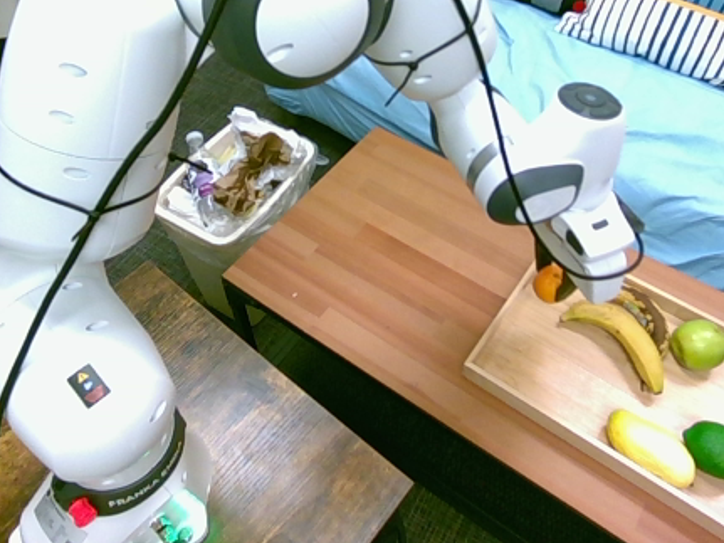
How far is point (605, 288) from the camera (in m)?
0.830
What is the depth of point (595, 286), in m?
0.822
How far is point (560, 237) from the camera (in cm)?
87.4
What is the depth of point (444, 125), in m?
0.773
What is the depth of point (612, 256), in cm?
80.4
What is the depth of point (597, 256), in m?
0.801
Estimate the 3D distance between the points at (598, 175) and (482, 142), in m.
0.139
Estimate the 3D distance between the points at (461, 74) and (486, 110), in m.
0.250
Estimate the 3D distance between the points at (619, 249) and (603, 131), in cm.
16.8
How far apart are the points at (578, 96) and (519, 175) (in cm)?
11.0
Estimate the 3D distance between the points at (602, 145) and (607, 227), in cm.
11.7
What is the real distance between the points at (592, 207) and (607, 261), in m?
0.067
